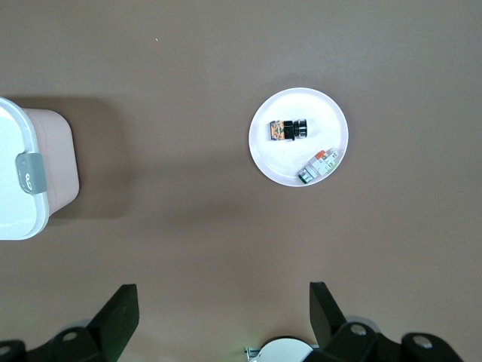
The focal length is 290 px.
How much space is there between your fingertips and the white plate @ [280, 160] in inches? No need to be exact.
17 in
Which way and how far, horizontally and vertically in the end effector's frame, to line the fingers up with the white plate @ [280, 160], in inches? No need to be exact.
right by 3 in and up by 2 in
